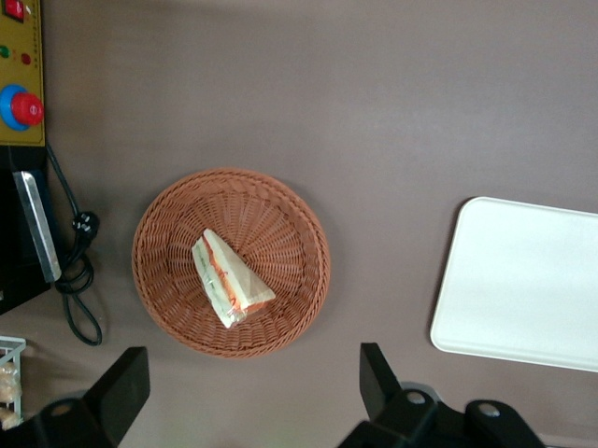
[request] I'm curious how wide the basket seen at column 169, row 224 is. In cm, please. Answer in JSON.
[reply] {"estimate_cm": 29.1}
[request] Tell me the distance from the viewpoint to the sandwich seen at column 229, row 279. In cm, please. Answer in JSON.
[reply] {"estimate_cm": 49.1}
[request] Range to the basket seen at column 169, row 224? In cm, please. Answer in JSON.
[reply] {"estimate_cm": 55.1}
